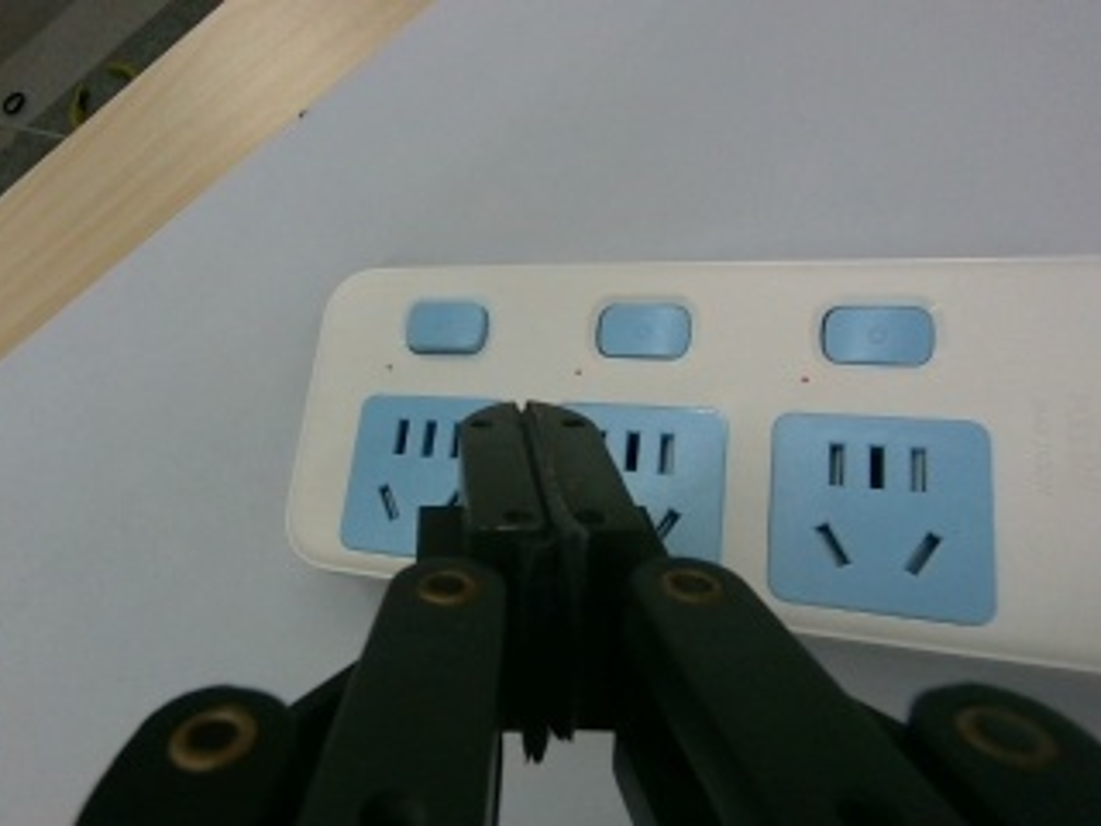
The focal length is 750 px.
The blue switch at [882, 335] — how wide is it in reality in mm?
10 millimeters

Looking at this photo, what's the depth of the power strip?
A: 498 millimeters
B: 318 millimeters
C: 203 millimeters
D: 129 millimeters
D: 129 millimeters

